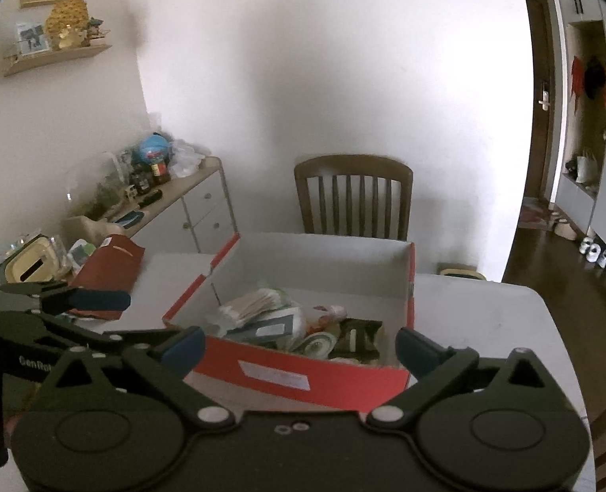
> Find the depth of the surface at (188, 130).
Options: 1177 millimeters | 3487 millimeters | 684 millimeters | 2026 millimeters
1177 millimeters
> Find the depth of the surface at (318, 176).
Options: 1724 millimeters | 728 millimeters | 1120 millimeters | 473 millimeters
1120 millimeters
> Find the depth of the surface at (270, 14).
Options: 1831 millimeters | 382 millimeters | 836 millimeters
836 millimeters
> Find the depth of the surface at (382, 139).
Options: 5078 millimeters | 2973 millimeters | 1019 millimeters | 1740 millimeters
1019 millimeters
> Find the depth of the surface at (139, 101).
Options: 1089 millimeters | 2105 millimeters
1089 millimeters
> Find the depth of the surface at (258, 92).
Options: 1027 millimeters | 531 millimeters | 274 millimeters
1027 millimeters
